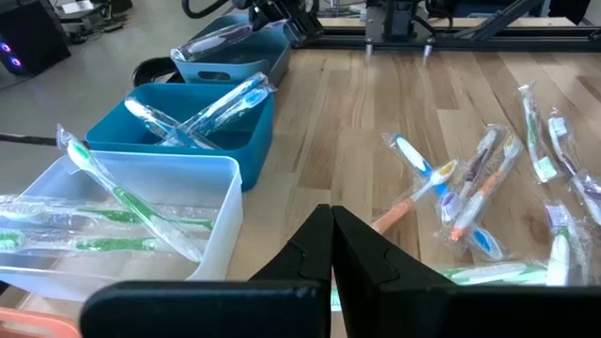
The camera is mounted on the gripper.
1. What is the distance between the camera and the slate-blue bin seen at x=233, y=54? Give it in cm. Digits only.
57
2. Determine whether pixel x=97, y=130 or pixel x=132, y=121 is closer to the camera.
pixel x=97, y=130
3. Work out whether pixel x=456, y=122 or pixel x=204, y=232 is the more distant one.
pixel x=456, y=122
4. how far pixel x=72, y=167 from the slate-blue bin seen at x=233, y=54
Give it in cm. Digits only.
36
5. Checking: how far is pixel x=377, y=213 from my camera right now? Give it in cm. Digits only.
31
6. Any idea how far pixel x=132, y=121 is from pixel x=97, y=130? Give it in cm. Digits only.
6
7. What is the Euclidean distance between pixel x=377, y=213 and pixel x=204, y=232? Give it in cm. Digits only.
17
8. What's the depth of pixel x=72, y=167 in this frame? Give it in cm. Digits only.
30
